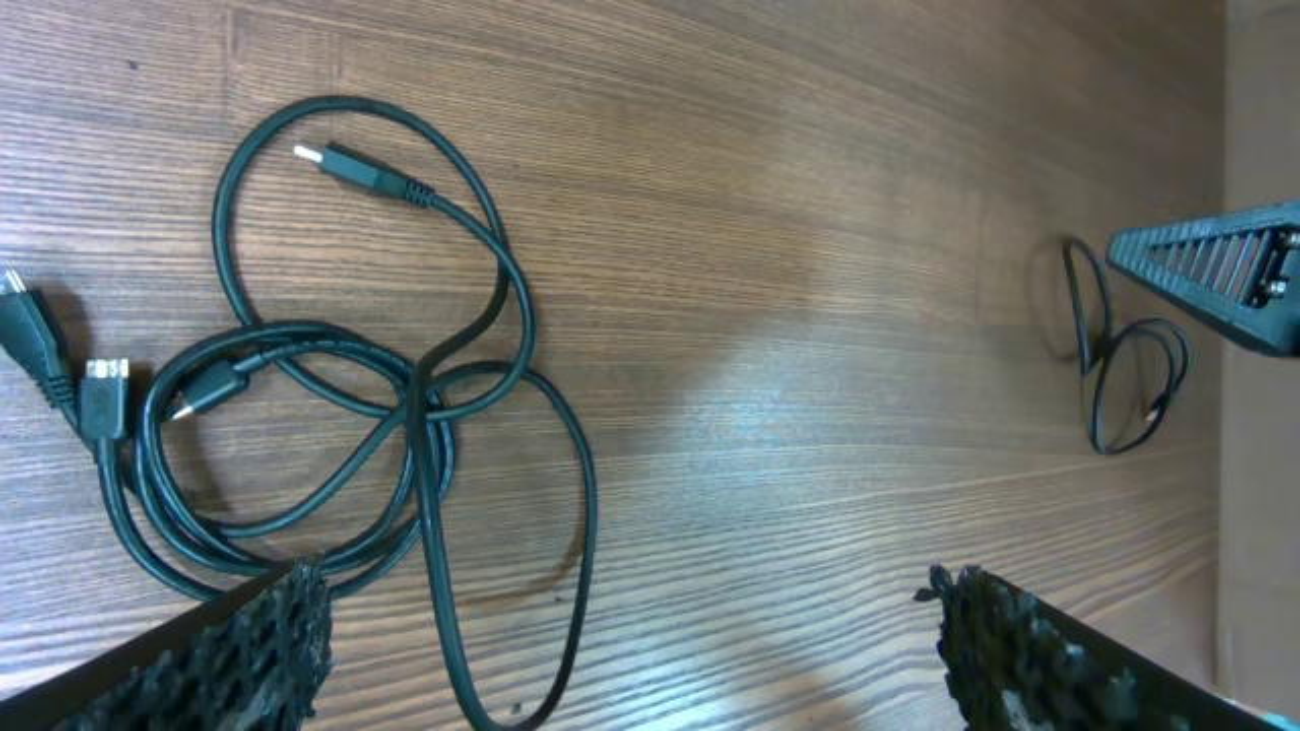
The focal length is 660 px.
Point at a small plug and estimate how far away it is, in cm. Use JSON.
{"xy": [106, 384], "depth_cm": 21.3}
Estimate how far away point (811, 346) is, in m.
0.40
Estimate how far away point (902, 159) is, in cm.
44.5
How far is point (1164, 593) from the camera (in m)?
0.67
